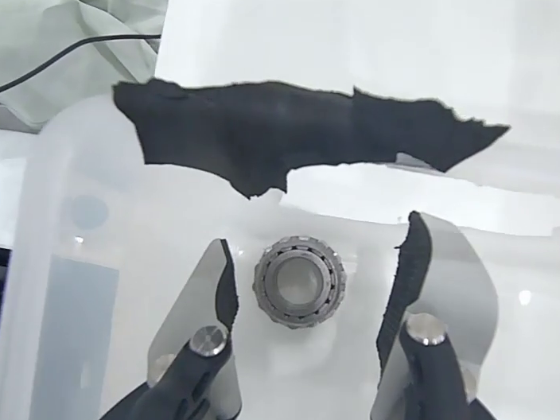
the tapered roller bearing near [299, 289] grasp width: 3.6cm
